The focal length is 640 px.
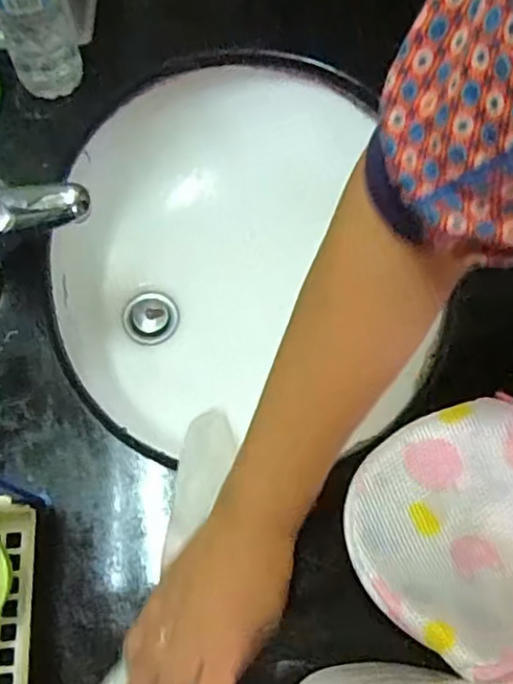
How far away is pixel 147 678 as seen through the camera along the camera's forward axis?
409 mm

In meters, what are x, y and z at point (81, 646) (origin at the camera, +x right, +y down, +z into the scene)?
(-0.127, 0.220, 0.456)

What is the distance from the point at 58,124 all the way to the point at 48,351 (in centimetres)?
24.9

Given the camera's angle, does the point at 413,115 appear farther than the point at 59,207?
No

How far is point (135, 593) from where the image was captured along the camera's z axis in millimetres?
472

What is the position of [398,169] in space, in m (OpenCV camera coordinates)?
(0.068, -0.084, 0.310)

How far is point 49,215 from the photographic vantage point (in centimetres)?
50.7

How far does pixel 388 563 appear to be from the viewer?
45.1 centimetres

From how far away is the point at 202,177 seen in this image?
0.721 meters

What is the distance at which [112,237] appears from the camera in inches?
28.30

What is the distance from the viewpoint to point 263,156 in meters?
0.726

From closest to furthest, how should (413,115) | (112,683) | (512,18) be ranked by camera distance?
(512,18)
(413,115)
(112,683)

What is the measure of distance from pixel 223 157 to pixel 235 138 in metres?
0.025

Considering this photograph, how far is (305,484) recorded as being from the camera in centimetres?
41.5

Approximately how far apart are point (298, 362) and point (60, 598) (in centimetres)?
25.5

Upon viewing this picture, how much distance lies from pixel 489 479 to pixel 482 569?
0.210ft

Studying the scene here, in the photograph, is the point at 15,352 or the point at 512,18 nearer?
the point at 512,18

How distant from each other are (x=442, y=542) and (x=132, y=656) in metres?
0.231

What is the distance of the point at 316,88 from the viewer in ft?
2.239

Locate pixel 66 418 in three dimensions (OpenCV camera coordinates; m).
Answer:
(-0.153, 0.061, 0.506)

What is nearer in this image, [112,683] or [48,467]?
[112,683]

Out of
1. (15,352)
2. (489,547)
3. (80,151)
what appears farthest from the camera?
(80,151)

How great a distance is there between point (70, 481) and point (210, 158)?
1.291 ft
